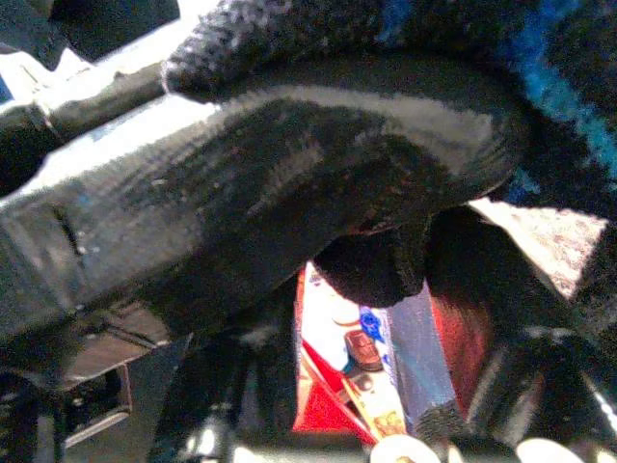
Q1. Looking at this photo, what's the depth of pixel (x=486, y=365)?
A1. 2.3 inches, roughly.

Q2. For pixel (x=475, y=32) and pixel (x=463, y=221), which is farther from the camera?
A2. The more distant is pixel (x=463, y=221).

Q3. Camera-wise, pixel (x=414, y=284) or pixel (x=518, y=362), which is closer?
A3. That's pixel (x=518, y=362).

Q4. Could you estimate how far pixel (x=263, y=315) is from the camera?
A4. It's 2.4 inches away.

